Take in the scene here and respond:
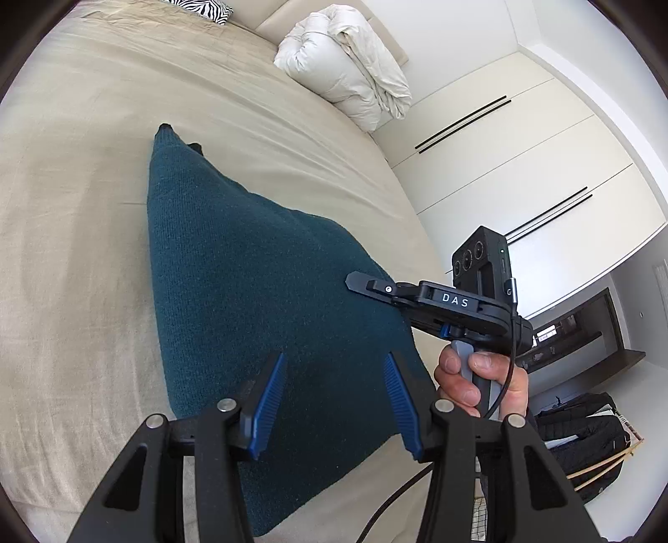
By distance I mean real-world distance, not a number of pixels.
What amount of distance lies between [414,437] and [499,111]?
93.06 inches

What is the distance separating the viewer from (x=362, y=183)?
0.664m

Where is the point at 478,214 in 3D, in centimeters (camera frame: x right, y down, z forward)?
(101.9, -51.4, 154.4)

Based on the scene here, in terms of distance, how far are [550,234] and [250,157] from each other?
1780 millimetres

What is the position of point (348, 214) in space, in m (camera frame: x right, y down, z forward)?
(0.028, -0.142, 0.484)

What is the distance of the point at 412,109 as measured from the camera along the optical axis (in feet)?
6.140

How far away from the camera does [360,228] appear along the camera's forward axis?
0.502m

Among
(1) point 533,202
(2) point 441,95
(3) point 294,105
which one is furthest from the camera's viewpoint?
(2) point 441,95

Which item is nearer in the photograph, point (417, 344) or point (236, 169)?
point (236, 169)

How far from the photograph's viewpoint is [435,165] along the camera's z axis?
176.1 cm

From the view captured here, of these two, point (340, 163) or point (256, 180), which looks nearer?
point (256, 180)

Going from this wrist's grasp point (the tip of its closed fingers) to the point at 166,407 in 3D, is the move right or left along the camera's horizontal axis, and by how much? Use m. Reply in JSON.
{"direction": "left", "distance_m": 0.107}

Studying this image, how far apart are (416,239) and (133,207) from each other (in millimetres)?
855

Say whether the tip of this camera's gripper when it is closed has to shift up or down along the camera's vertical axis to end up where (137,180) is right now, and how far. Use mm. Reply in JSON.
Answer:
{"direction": "up", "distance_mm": 131}

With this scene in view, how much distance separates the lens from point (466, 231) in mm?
1604

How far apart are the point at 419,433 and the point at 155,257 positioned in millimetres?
171

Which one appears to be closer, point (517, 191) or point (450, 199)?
point (517, 191)

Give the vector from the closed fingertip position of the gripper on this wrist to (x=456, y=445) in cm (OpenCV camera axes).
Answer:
(3.4, 0.9, -7.6)

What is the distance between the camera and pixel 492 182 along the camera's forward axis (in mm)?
1465

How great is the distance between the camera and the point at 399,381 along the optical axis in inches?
3.58

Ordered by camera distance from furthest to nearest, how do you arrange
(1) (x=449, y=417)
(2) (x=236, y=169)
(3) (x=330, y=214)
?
(3) (x=330, y=214), (2) (x=236, y=169), (1) (x=449, y=417)

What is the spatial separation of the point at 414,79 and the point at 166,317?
2.465 metres

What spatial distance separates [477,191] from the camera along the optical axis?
154.6cm

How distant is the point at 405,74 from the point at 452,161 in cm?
88.4

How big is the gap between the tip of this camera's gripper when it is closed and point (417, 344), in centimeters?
37.7

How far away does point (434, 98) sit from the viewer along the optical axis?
1723mm

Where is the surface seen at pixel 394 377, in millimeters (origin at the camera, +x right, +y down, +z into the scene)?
(24, 36, 96)
